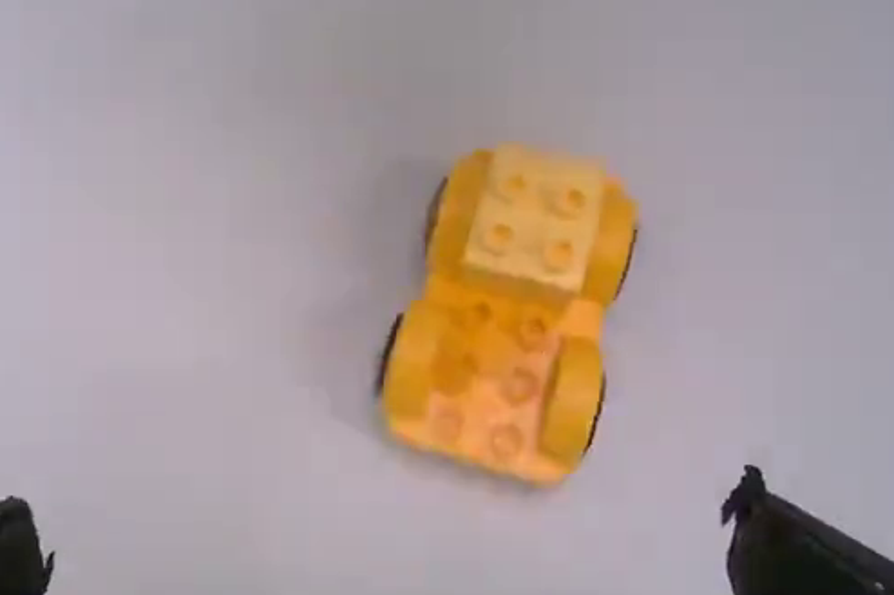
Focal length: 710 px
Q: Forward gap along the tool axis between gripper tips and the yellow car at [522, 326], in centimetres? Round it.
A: 10
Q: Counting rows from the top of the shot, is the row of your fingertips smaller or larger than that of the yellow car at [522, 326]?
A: larger
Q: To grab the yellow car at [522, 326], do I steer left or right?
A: right
